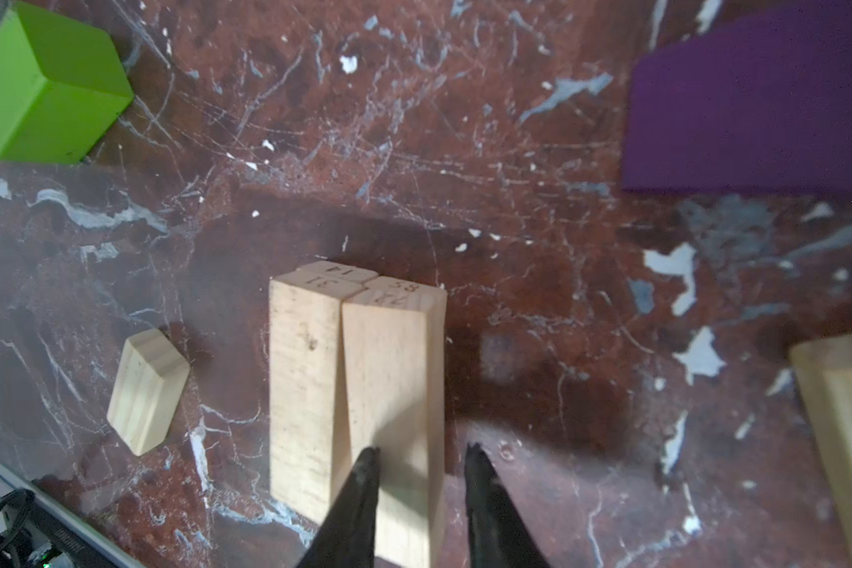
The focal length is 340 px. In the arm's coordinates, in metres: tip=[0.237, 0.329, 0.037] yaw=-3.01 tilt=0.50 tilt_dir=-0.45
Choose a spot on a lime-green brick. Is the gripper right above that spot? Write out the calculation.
Lime-green brick: pixel (48, 90)
Going straight down, the gripper lands at: (413, 463)
Error right in the image ~ -0.147 m
Error up in the image ~ 0.106 m
Image right, in the arm's axes = (cos(yaw), sin(yaw)) = (cos(-3.01), sin(-3.01)) = (-0.991, -0.131)
Image up, in the arm's axes = (-sin(yaw), cos(yaw)) = (0.131, -0.991)
Move = error right * image right + error up * image up = -0.147 * (-0.991, -0.131) + 0.106 * (0.131, -0.991) = (0.160, -0.086) m
Target = tip + move = (0.237, 0.329) + (0.160, -0.086) = (0.397, 0.243) m
Length of the move = sqrt(0.160**2 + (-0.086)**2) = 0.182 m
Lined up (within 0.02 m)? 0.182 >= 0.02, so no
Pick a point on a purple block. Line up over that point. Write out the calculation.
Purple block: pixel (771, 104)
Going straight down, the gripper lands at: (413, 463)
Error right in the image ~ 0.065 m
Error up in the image ~ 0.083 m
Image right, in the arm's axes = (cos(yaw), sin(yaw)) = (cos(-3.01), sin(-3.01)) = (-0.991, -0.131)
Image up, in the arm's axes = (-sin(yaw), cos(yaw)) = (0.131, -0.991)
Move = error right * image right + error up * image up = 0.065 * (-0.991, -0.131) + 0.083 * (0.131, -0.991) = (-0.054, -0.091) m
Target = tip + move = (0.237, 0.329) + (-0.054, -0.091) = (0.183, 0.238) m
Length of the move = sqrt((-0.054)**2 + (-0.091)**2) = 0.106 m
Lined up before moving (within 0.02 m)? 0.106 >= 0.02, so no
